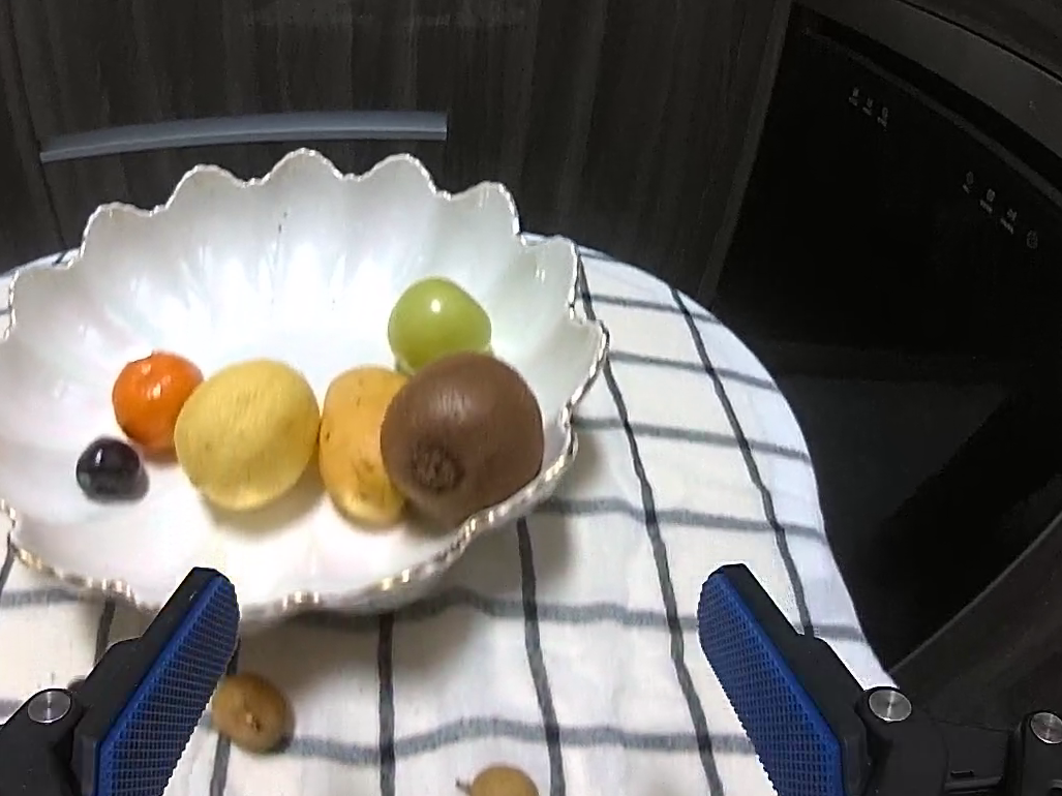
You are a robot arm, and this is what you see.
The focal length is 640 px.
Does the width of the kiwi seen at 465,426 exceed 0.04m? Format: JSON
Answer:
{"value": true}
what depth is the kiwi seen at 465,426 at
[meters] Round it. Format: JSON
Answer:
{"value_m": 0.20}
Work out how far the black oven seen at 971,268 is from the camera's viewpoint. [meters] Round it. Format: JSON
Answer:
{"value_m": 0.38}
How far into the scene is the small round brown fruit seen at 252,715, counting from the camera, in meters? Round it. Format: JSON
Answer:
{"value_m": 0.18}
